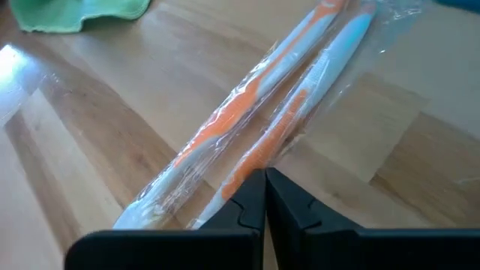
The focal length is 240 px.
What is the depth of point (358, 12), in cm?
12.6
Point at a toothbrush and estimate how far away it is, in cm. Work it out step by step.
Position in the image: (307, 94)
Edges: (278, 112), (296, 125)
Size in pixels = sqrt((296 - 278)^2 + (125 - 112)^2) = 22 px
Physical size: about 1.1 cm
Depth = focal length * physical size / size in pixels = 240 * 1.1 / 22 = 12.0 cm
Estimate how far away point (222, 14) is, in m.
0.162
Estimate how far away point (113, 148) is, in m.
0.153
